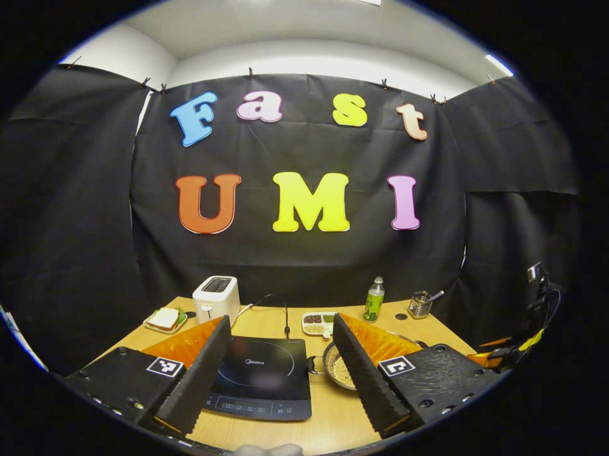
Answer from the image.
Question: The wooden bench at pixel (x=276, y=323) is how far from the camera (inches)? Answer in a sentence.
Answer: The wooden bench at pixel (x=276, y=323) sits about 25.5 inches away.

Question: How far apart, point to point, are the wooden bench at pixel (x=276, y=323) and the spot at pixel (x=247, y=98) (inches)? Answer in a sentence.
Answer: My estimate is 45.1 inches.

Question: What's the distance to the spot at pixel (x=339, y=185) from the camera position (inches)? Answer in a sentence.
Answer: It's 34.0 inches away.

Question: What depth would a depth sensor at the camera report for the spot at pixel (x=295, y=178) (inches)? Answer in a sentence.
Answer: The camera is 33.3 inches from the spot at pixel (x=295, y=178).

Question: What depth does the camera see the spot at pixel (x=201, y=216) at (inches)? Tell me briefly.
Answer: About 31.5 inches from the camera.

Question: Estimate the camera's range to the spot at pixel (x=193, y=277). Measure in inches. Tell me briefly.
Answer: Roughly 31.6 inches.

